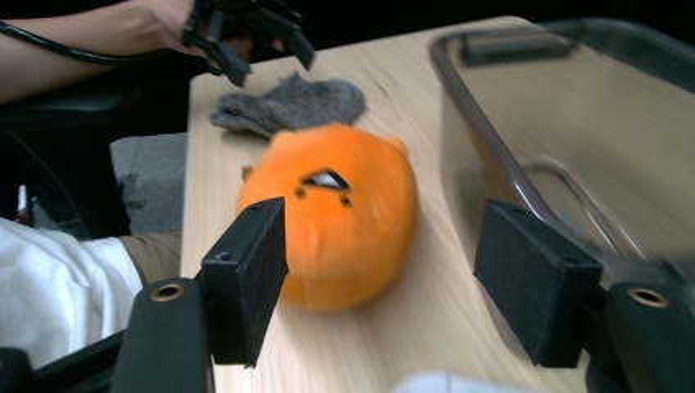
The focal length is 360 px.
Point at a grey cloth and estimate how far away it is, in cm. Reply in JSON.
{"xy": [302, 103], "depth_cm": 43.0}
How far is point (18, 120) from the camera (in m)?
0.41
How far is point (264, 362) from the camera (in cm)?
23.3
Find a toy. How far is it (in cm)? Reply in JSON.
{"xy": [338, 169], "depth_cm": 21.3}
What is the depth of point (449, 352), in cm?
22.9
